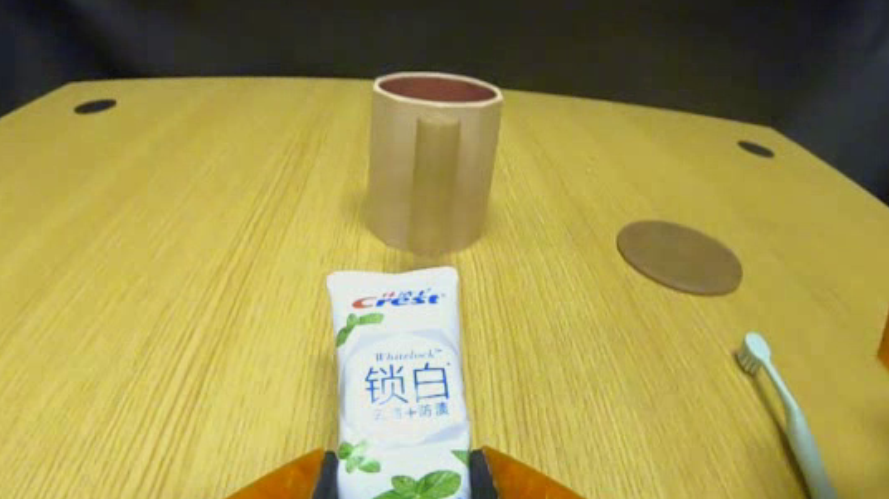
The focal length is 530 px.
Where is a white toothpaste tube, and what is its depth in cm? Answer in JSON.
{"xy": [393, 307], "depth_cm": 16.4}
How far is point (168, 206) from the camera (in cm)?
33.3
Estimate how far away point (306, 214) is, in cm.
33.6
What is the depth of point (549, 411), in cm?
20.5
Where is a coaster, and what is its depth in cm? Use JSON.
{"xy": [667, 249], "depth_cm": 32.3}
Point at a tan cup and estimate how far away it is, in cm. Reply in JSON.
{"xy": [432, 108], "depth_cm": 25.2}
